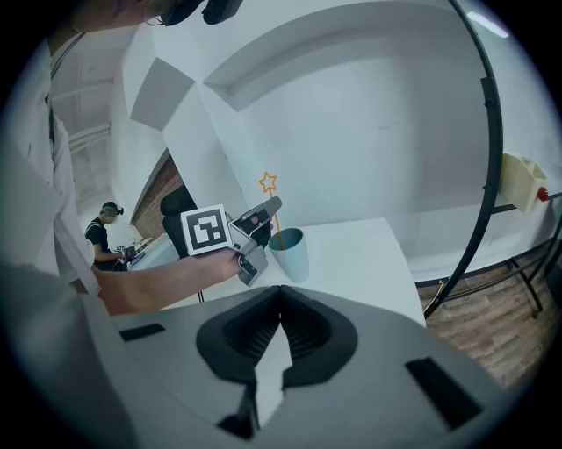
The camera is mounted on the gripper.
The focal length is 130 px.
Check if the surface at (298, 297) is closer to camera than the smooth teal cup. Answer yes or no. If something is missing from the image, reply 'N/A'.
Yes.

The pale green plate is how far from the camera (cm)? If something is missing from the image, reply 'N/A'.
N/A

